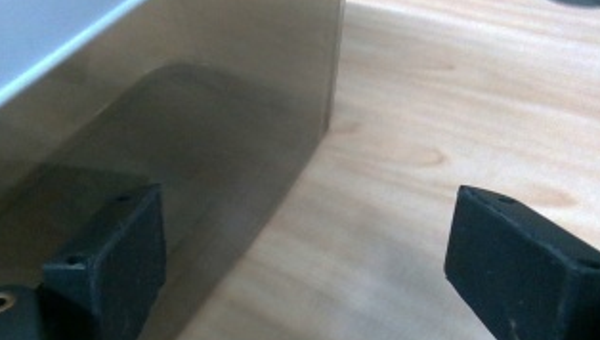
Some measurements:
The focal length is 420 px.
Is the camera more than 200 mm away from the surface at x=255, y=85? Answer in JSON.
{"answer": false}
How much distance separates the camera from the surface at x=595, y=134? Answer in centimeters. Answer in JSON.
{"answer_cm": 19.3}
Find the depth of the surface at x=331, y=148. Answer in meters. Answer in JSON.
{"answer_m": 0.200}
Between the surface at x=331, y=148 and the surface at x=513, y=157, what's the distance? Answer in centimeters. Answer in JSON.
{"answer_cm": 7.8}
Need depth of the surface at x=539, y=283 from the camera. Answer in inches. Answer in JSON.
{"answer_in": 3.0}
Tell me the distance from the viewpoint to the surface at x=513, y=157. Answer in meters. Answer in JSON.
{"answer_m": 0.188}
